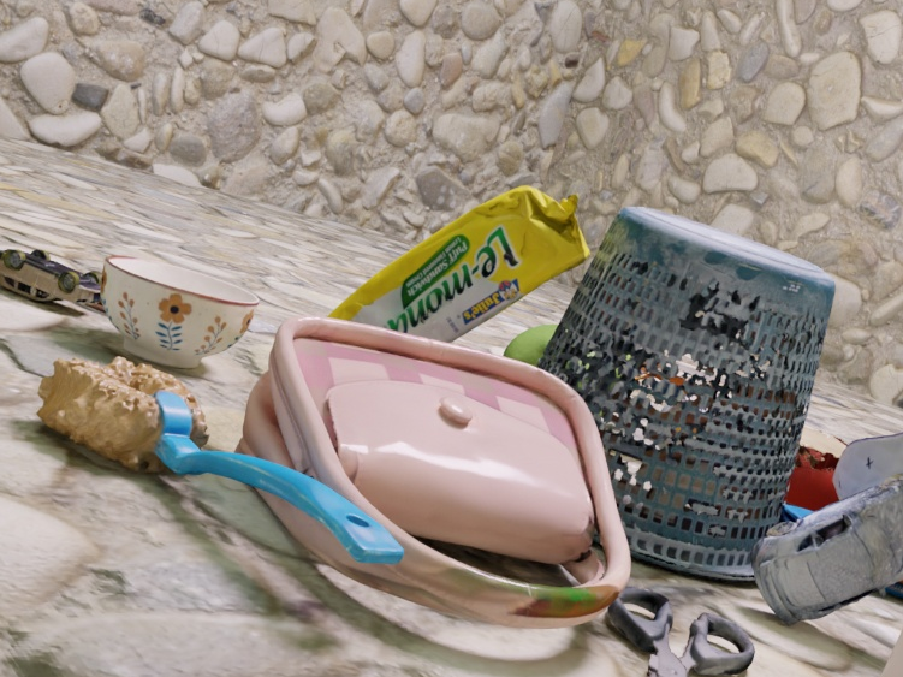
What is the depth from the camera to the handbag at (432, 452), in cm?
55.9
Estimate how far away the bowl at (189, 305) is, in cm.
80.2
